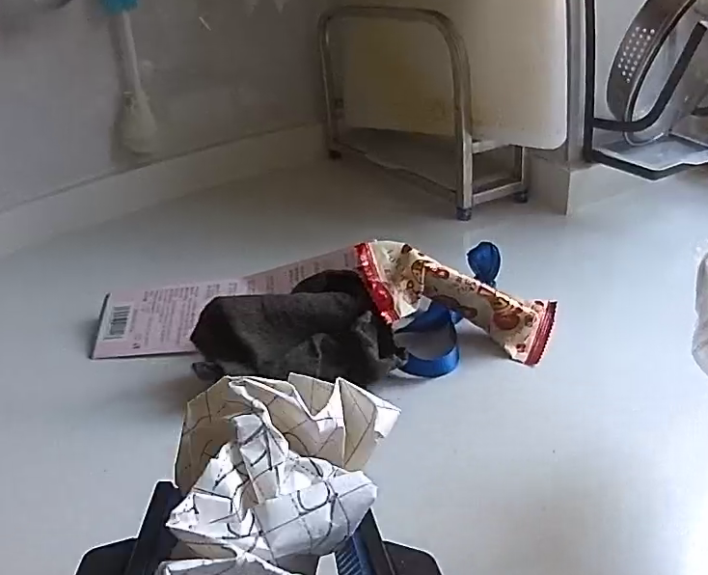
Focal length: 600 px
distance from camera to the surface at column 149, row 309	363 mm
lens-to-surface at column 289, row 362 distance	289 mm
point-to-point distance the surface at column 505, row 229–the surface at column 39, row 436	375 mm
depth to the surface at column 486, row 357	329 mm
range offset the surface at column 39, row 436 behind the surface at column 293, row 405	166 mm
